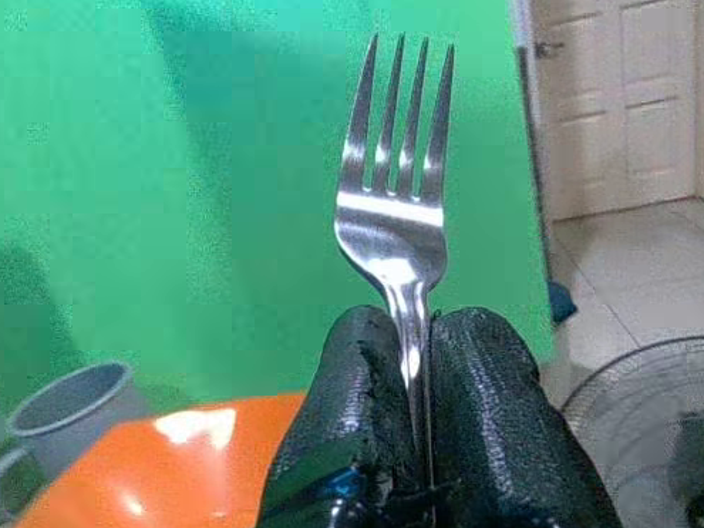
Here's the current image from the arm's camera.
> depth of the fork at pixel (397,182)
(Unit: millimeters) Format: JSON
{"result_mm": 127}
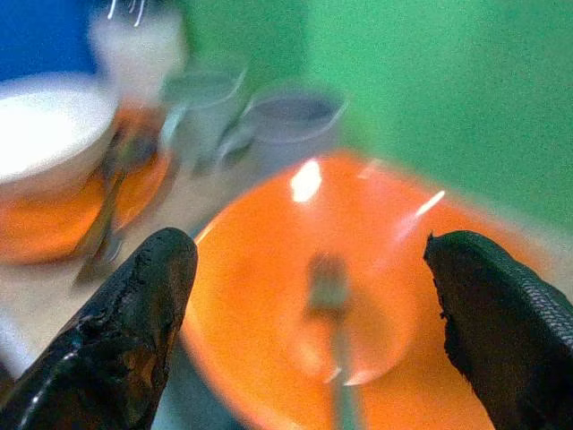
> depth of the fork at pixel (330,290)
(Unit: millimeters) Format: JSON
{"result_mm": 256}
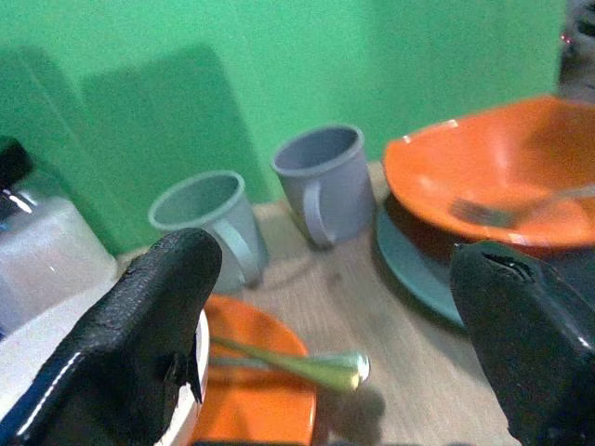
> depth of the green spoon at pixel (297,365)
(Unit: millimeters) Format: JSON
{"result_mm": 222}
